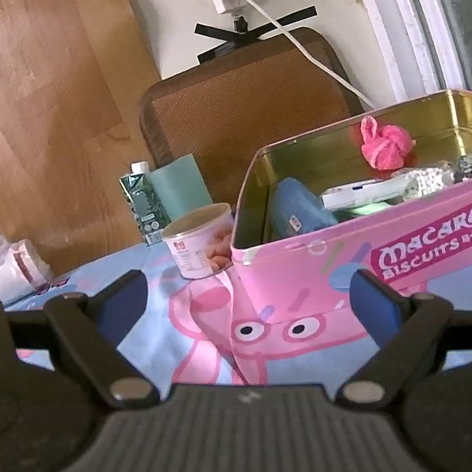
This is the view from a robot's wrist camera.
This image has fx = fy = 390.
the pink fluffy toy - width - 6.4 cm
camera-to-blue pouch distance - 35.2 cm
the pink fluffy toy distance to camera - 45.8 cm
